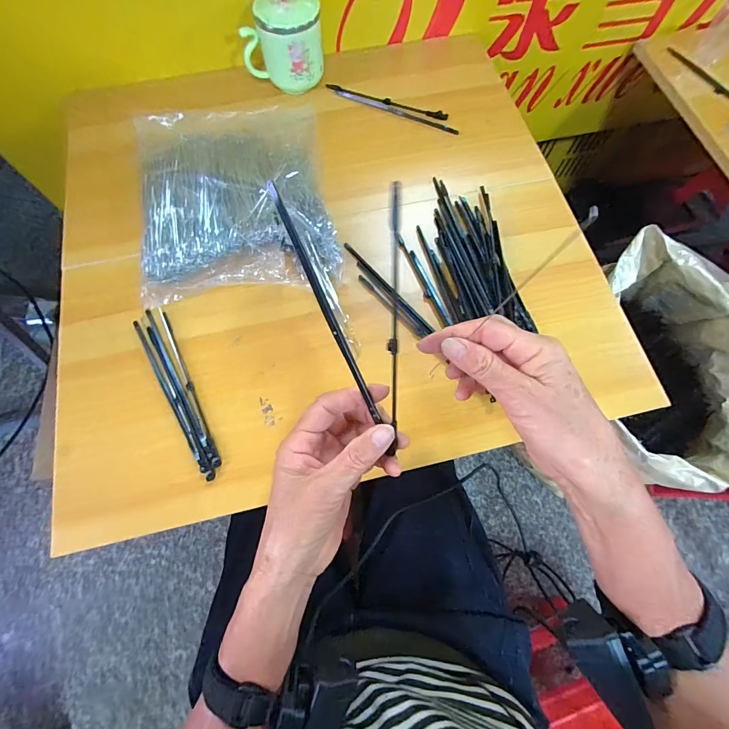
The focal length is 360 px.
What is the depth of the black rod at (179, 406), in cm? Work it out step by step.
Edges: (145, 310), (215, 473)
Real size ≈ 17.6 cm
Size in pixels = √((215 - 145)² + (473 - 310)²) = 177 px
Distance from the camera = focal length · real size / size in pixels = 360 · 17.6 / 177 = 35.8 cm
